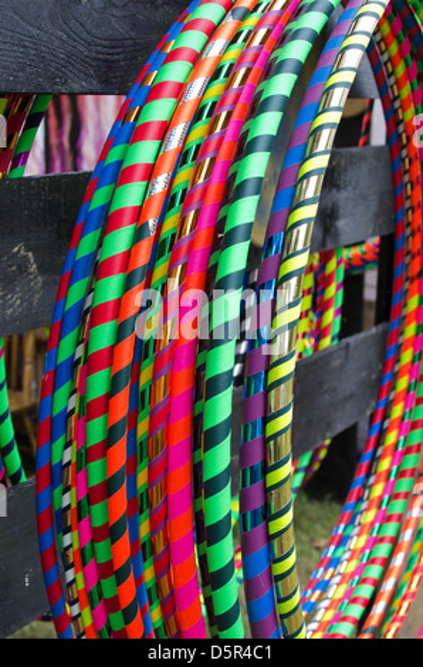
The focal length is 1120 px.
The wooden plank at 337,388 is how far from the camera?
about 128 cm
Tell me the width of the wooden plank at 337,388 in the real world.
about 10 cm
